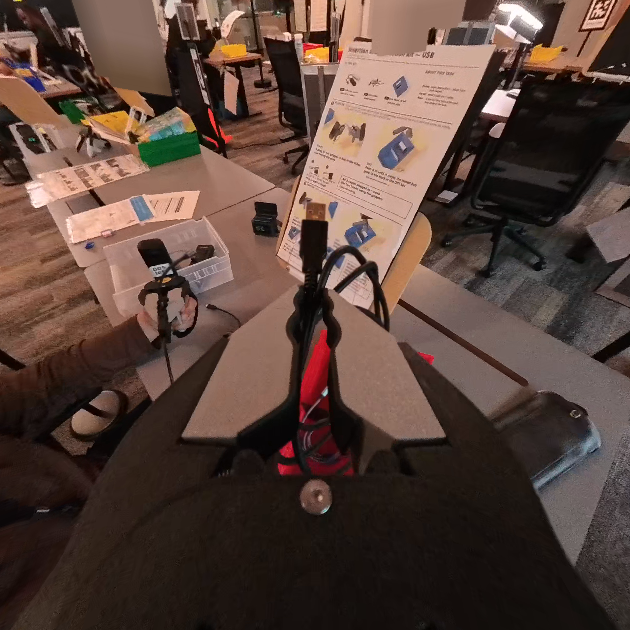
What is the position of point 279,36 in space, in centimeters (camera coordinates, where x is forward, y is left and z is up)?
(249.0, 33.9, 262.0)

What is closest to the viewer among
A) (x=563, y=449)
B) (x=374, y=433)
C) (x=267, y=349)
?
(x=374, y=433)

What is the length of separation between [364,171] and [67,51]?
5260 millimetres

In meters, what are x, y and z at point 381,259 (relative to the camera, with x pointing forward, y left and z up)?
(0.522, -0.131, 0.110)

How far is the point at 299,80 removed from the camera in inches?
89.36

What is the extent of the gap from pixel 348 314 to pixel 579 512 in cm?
58.6

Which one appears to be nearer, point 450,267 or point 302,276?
point 302,276

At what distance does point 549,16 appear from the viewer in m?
3.168

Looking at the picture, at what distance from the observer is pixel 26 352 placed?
1532 mm

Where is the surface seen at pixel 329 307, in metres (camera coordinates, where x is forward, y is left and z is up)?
(0.123, -0.007, 0.004)

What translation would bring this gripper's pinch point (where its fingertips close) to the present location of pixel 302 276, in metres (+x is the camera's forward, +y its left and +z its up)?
(0.475, 0.030, 0.078)

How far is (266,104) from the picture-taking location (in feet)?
15.505

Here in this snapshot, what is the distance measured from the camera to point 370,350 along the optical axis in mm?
91

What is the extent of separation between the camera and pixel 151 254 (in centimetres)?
50.9

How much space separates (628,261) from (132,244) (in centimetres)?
120.5

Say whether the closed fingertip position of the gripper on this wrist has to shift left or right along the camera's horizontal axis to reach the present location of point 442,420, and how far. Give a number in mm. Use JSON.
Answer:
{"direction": "right", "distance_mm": 33}

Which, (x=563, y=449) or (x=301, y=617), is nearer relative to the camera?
(x=301, y=617)

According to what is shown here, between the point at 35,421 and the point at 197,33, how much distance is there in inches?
184.92

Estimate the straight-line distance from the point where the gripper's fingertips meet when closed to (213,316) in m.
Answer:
0.589

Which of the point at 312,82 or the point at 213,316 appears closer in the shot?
the point at 213,316

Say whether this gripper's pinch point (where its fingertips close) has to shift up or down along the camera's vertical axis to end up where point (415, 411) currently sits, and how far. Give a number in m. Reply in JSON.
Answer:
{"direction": "down", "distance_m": 0.040}

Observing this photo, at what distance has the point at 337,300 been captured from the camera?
0.396 ft

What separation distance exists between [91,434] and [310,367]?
1.347 m

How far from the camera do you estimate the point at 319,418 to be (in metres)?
0.471

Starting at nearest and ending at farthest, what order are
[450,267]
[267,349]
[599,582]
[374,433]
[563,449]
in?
[374,433], [267,349], [563,449], [599,582], [450,267]

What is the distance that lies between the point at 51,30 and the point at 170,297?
541.2 cm

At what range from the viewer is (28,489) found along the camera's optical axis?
41.2 cm
